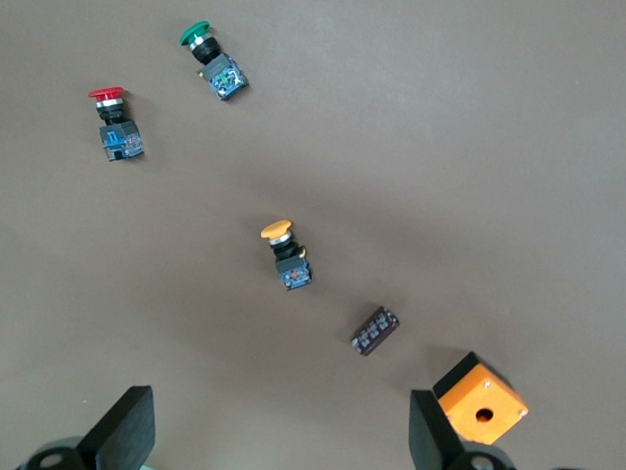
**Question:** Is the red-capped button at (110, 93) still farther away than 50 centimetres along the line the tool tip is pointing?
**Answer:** no

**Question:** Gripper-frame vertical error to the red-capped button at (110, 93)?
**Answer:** It's 18.5 centimetres up in the gripper's frame.

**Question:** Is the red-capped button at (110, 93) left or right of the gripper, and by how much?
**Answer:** Maybe 21.1 centimetres to the left.

